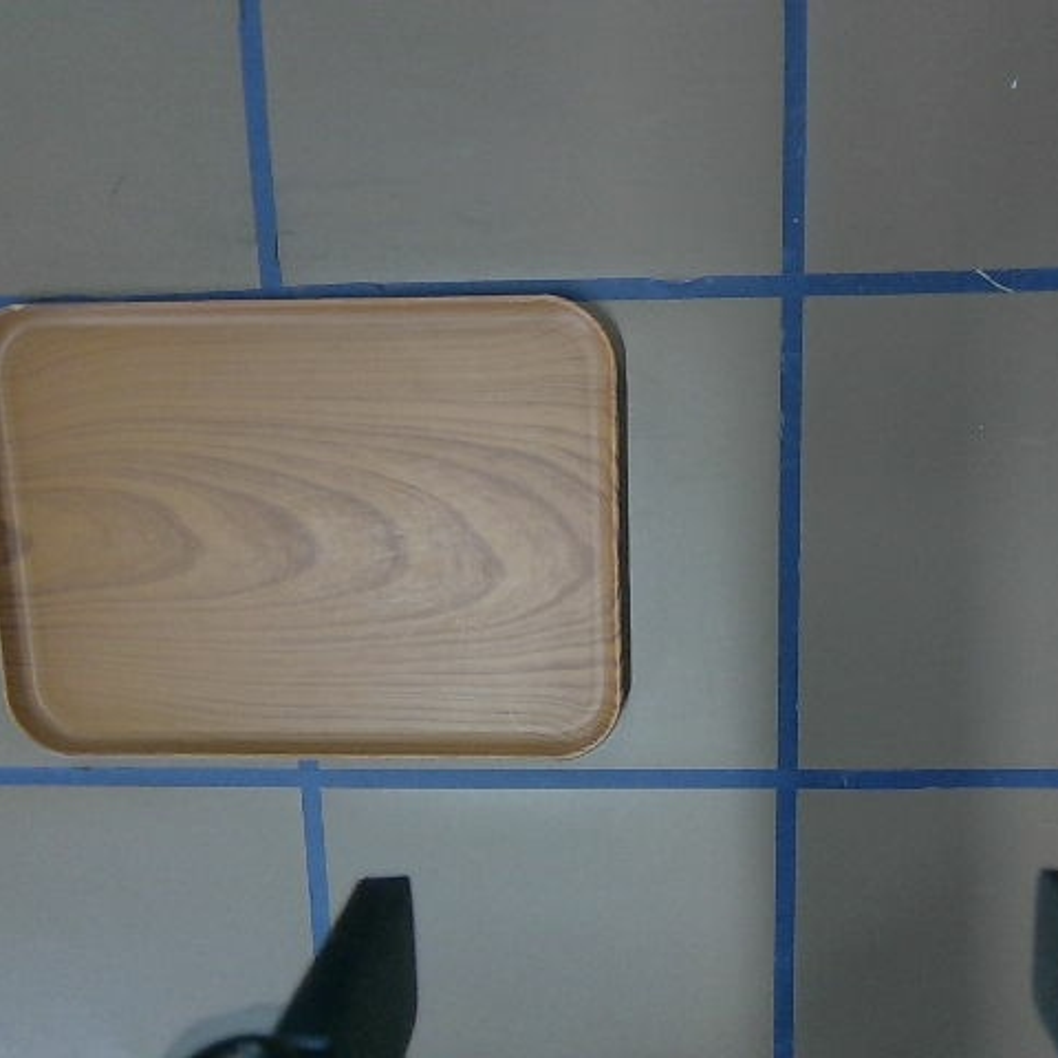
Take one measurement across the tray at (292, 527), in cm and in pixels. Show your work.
True size ≈ 22.5 cm
Opposite edges: (293, 303), (300, 755)
Apparent size = sqrt((300 - 293)^2 + (755 - 303)^2) = 452 px
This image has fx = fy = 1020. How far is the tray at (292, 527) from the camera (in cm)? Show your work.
Distance = focal length * true size / apparent size = 1020 * 22.5 / 452 = 50.8 cm
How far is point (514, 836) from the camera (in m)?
0.53
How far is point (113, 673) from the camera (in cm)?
51.8
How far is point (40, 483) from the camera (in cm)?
50.2
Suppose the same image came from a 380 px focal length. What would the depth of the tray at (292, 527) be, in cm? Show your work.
Distance = focal length * true size / apparent size = 380 * 22.5 / 452 = 18.9 cm
